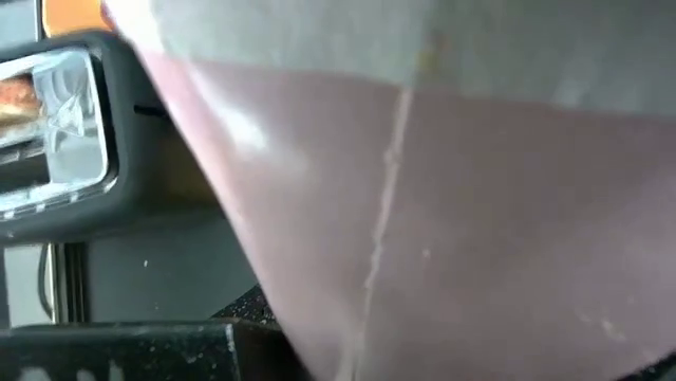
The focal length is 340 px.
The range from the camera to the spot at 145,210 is 24.9 centimetres.
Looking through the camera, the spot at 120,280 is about 42.5 centimetres away.
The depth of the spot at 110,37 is 22.9 centimetres.
